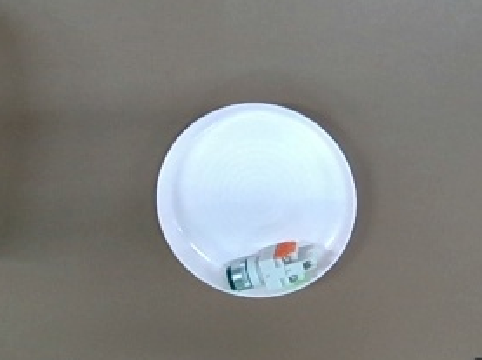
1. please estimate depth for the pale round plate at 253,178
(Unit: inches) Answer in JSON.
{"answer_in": 24.8}
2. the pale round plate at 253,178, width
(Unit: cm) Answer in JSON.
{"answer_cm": 18.4}
